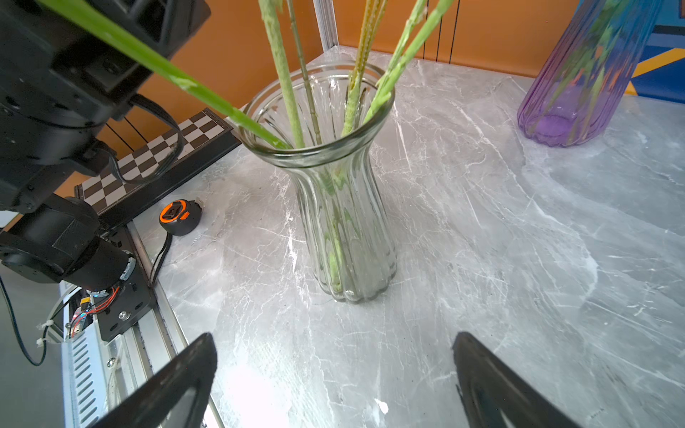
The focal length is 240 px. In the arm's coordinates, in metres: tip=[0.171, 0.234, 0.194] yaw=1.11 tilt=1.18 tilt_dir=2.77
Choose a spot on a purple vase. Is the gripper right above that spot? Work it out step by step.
Purple vase: at (569, 104)
Going straight down, the gripper lands at: (372, 390)
Error right in the picture ≈ 0.307 m
Error up in the picture ≈ 0.284 m
Picture right, in the arm's axes = (cos(yaw), sin(yaw)) = (cos(1.11), sin(1.11)) = (0.445, 0.896)
Picture up, in the arm's axes = (-sin(yaw), cos(yaw)) = (-0.896, 0.445)
Move = error right × picture right + error up × picture up = 0.307 × (0.445, 0.896) + 0.284 × (-0.896, 0.445) = (-0.118, 0.401) m
New position = tip + move = (0.171, 0.234) + (-0.118, 0.401) = (0.053, 0.635) m
Length of the move = √((-0.118)² + 0.401²) = 0.418 m
Lined up (within 0.02 m)? 0.418 ≥ 0.02, so no
